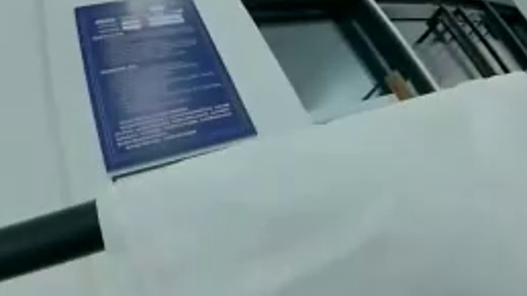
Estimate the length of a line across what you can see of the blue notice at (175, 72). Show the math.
True size ≈ 29.9 cm
Opposite edges: (88, 94), (223, 61)
Apparent size = √((223 − 88)² + (94 − 61)²) = 139 px
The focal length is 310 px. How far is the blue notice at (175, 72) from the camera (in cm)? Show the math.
Depth = focal length × true size / apparent size = 310 × 29.9 / 139 = 66.7 cm
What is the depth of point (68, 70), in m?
0.594
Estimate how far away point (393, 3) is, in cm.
165.2
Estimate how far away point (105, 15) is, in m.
0.672
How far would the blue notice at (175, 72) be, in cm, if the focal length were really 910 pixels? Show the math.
Depth = focal length × true size / apparent size = 910 × 29.9 / 139 = 195.7 cm
